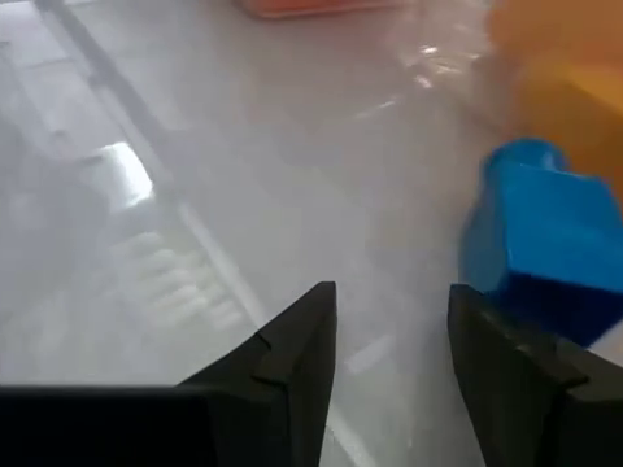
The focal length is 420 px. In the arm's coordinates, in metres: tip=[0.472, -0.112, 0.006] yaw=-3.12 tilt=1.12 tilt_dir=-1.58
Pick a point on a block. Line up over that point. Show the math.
Block: at (554, 253)
Where the gripper would land: (390, 317)
Gap right in the picture ≈ 0.031 m
Gap up in the picture ≈ -0.003 m
Picture right, in the arm's axes = (cos(yaw), sin(yaw)) = (cos(-3.12), sin(-3.12)) = (-1.000, -0.022)
Picture up, in the arm's axes = (-sin(yaw), cos(yaw)) = (0.022, -1.000)
Move = gap right * picture right + gap up * picture up = 0.031 * (-1.000, -0.022) + (-0.003) * (0.022, -1.000) = (-0.031, 0.002) m
New position = tip + move = (0.472, -0.112) + (-0.031, 0.002) = (0.441, -0.110) m
Length of the move = sqrt((-0.031)^2 + 0.002^2) = 0.031 m
Lined up already (within 0.02 m)? 0.031 >= 0.02, so no
